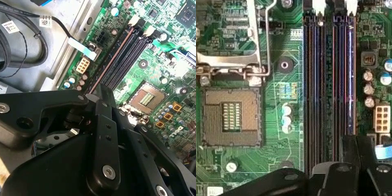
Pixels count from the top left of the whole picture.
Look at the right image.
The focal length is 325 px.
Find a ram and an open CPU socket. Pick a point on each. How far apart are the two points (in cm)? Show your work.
Ram: pixel (348, 72), depth ≈ 21.6 cm
Open CPU socket: pixel (230, 105), depth ≈ 22.6 cm
Gap across the image ≈ 8.5 cm
Depth gap = 22.6 − 21.6 = 1.0 cm
Total distance = √(gap across the image² + depth gap²) = √(8.5² + 1.0²) = 8.6 cm
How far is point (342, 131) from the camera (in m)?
0.22
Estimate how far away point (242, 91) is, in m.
0.22
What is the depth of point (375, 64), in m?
0.22
